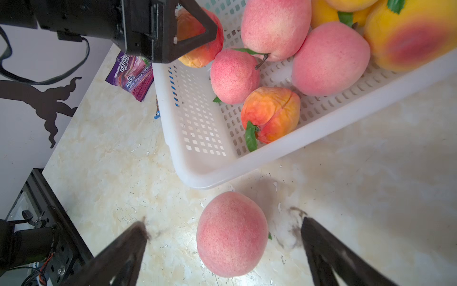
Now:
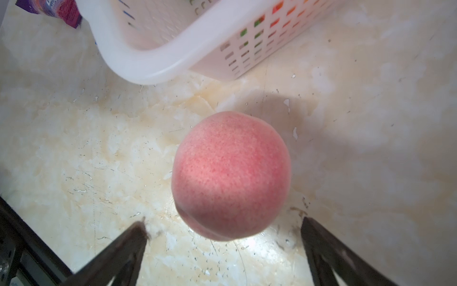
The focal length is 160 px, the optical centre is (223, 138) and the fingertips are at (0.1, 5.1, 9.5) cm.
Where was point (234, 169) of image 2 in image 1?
[231, 235]
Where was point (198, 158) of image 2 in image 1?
[213, 226]
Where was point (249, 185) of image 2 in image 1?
[238, 246]
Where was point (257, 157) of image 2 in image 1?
[243, 230]
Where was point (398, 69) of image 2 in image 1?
[346, 176]
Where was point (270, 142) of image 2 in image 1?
[253, 221]
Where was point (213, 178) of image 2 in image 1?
[220, 239]
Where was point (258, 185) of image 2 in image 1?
[242, 246]
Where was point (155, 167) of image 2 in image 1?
[182, 212]
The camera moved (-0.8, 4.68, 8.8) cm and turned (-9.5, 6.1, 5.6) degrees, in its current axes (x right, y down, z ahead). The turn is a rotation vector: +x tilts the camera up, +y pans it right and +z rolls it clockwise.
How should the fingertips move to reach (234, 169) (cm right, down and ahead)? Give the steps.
Match in image 1: (231, 235)
Lens distortion: small, but non-square pixels can throw off triangulation
Estimated depth ≈ 8.0 cm
Right of the camera ≈ 0.6 cm
Down from the camera ≈ 1.4 cm
Offset = (right, down, depth) - fingertips = (0.6, 1.4, 8.0) - (0.1, 5.1, 9.5) = (0.5, -3.7, -1.5) cm
Between the fingers? no
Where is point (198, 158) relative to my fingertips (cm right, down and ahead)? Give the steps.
Match in image 1: (213, 226)
Lens distortion: small, but non-square pixels can throw off triangulation
Estimated depth ≈ 8.6 cm
Right of the camera = (x - centre x) × depth / focal length = (198 - 223) × 8.6 / 160 = -1.3 cm
Down from the camera = (y - centre y) × depth / focal length = (158 - 138) × 8.6 / 160 = 1.1 cm
Offset = (right, down, depth) - fingertips = (-1.3, 1.1, 8.6) - (0.1, 5.1, 9.5) = (-1.4, -4.0, -0.9) cm
Between the fingers? no
